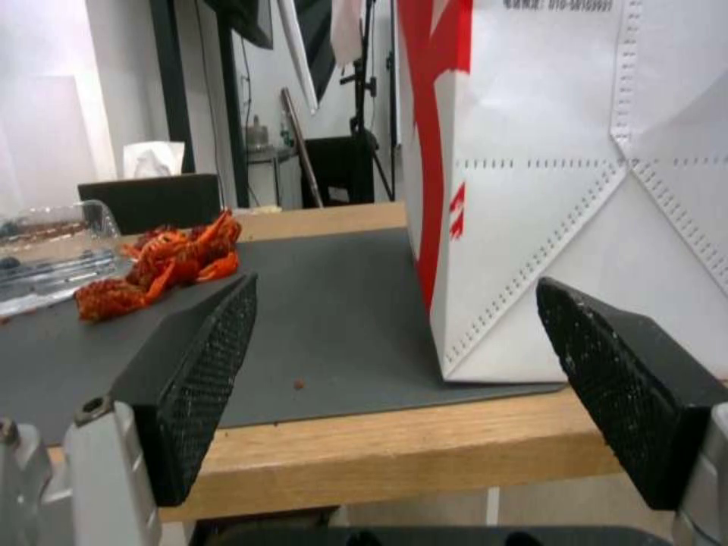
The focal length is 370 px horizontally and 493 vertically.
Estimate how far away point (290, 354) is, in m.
0.270
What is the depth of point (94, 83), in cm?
74.7
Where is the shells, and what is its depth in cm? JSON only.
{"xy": [167, 262], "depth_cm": 41.5}
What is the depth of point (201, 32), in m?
1.135
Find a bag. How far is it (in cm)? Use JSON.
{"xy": [569, 189], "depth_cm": 17.8}
